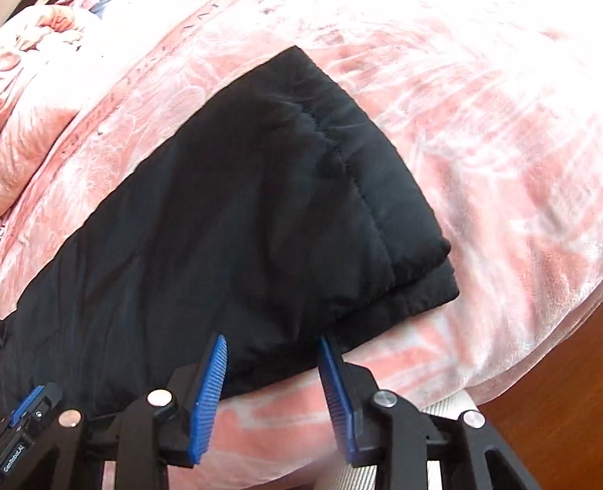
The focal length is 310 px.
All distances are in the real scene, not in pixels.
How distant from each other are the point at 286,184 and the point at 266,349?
8.0 cm

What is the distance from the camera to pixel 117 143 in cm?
32.7

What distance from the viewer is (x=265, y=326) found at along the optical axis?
134mm

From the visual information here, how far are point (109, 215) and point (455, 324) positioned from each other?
0.853 ft

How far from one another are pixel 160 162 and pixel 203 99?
0.318ft

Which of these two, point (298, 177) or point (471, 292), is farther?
point (298, 177)

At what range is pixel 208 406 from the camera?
80 millimetres

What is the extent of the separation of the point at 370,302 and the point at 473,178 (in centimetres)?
8.6

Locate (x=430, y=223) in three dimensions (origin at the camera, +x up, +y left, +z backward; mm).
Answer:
(10, -55, -121)

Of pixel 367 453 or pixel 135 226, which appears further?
pixel 135 226

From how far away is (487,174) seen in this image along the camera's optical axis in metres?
0.14

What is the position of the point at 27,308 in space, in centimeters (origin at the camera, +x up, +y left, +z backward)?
(-7.0, 32.4, -24.7)

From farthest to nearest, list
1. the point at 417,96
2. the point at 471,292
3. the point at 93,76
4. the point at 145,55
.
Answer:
the point at 93,76, the point at 145,55, the point at 417,96, the point at 471,292

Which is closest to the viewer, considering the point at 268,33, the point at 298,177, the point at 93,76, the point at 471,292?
the point at 471,292

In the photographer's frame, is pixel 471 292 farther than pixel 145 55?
No

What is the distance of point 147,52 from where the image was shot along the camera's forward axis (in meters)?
0.42

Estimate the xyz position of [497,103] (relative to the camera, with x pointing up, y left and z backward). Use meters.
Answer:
(0.088, -0.121, -0.143)

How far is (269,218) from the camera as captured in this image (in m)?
0.15

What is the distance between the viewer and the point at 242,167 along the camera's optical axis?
17.2 centimetres

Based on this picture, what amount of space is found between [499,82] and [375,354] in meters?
0.18

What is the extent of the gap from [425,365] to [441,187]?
87 millimetres

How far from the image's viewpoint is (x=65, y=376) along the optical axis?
186 millimetres

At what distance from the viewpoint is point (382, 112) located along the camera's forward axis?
17.7 centimetres
